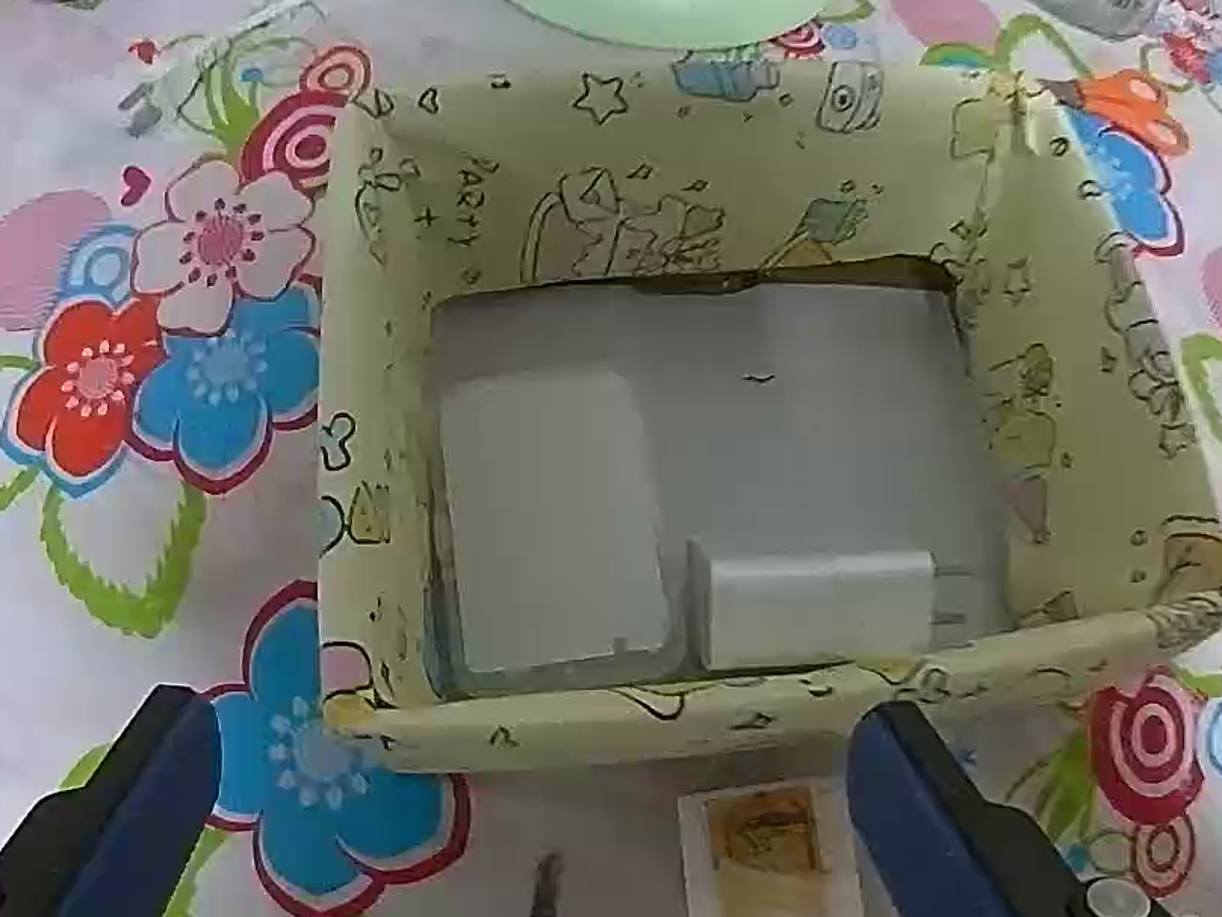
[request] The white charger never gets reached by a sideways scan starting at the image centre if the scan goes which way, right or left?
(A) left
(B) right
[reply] A
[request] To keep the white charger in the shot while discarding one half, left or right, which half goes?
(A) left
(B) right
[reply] A
